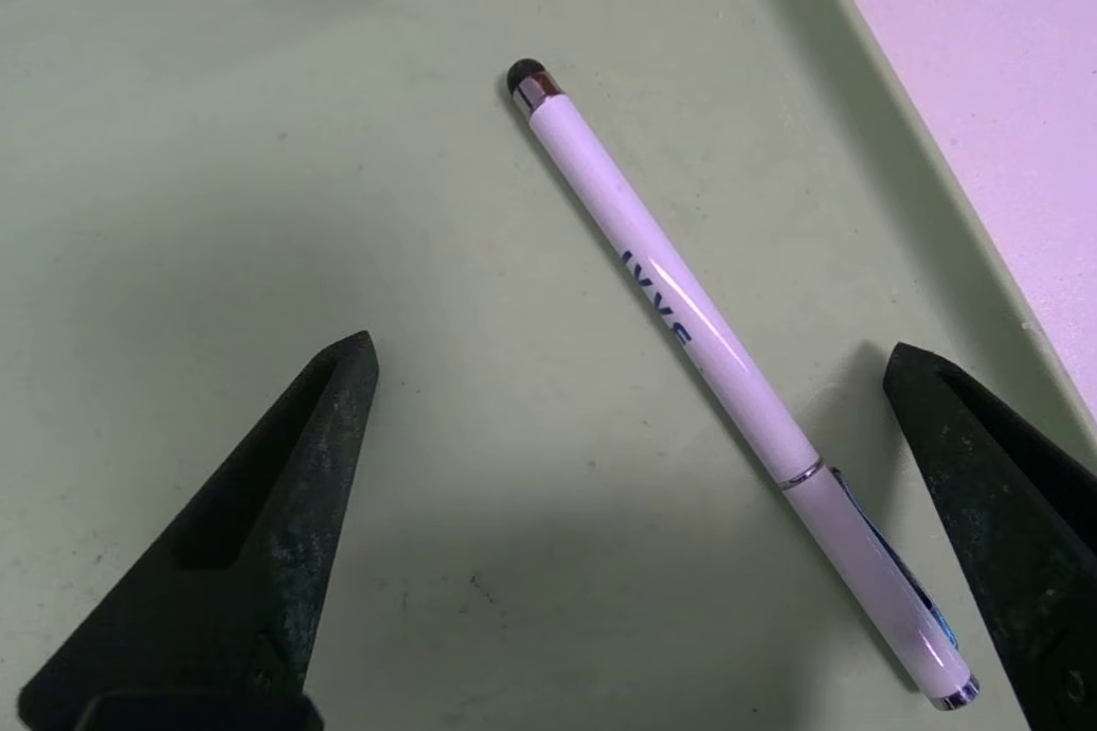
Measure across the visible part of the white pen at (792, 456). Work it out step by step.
Actual size ≈ 13.8 cm
Opposite edges: (517, 61), (965, 703)
Size in the image = √((965 - 517)² + (703 - 61)²) = 783 px
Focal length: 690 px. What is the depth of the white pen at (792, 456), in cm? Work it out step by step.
Distance = focal length × actual size / size in the image = 690 × 13.8 / 783 = 12.2 cm
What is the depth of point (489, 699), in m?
0.121
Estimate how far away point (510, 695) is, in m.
0.121
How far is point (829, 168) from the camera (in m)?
0.132
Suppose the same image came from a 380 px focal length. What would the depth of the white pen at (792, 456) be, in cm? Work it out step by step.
Distance = focal length × actual size / size in the image = 380 × 13.8 / 783 = 6.7 cm
